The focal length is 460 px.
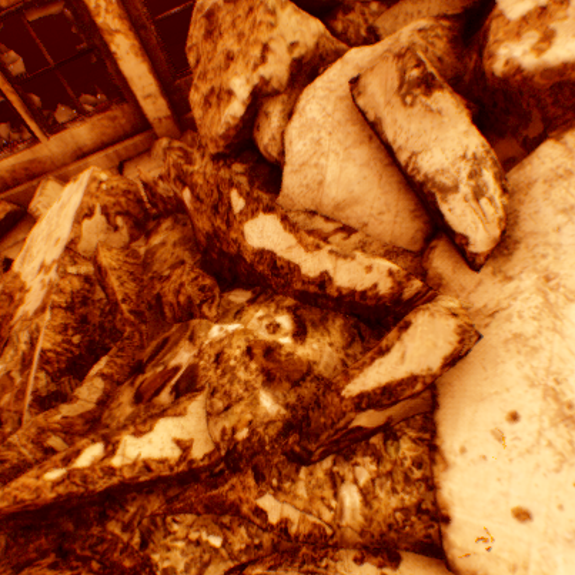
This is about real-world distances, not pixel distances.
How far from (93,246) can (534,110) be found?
4.01 m

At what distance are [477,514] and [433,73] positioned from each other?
3.41 meters

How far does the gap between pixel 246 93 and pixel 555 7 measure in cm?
263

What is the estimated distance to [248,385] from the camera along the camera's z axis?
3048 mm

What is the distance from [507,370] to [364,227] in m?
1.68

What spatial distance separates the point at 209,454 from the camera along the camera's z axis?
9.77 feet

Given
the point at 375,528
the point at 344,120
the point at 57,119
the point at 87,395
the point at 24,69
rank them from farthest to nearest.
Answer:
the point at 24,69, the point at 57,119, the point at 344,120, the point at 87,395, the point at 375,528

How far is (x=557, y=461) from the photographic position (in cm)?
264

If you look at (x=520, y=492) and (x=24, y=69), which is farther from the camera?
(x=24, y=69)

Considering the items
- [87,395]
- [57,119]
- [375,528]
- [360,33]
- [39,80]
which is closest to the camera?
[375,528]

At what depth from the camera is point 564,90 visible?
3606mm

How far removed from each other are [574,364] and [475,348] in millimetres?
568

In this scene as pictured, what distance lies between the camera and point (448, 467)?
9.35 feet

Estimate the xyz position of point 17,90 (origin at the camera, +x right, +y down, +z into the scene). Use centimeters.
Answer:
(-386, -276, 677)

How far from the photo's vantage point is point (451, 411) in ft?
9.86

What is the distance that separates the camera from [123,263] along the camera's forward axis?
408 cm

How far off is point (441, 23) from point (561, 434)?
12.3 ft

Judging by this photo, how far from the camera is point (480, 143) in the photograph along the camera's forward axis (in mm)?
3459

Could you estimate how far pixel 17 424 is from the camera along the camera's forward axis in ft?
13.2

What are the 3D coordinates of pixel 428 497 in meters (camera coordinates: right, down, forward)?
(0.91, 1.36, 2.83)

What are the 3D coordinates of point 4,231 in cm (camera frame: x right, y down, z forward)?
(-459, -86, 741)

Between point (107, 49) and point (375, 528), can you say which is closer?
point (375, 528)
